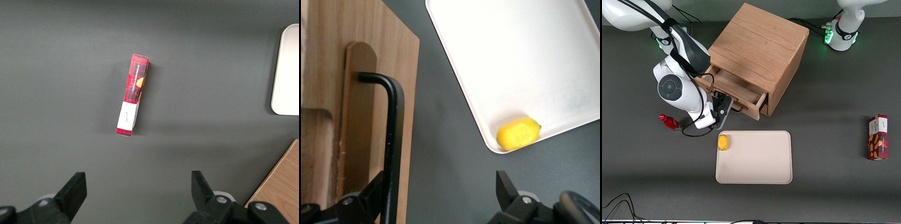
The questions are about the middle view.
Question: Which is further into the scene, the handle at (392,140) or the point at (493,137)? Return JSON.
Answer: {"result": "point at (493,137)"}

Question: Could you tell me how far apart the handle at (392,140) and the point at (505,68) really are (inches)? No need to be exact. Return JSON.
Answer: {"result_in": 12}

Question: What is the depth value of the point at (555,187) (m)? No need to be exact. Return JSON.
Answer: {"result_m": 0.36}

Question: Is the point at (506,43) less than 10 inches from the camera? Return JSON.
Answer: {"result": false}

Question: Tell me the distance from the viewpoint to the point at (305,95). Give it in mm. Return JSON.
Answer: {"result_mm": 102}

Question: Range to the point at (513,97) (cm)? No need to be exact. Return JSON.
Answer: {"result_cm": 37}

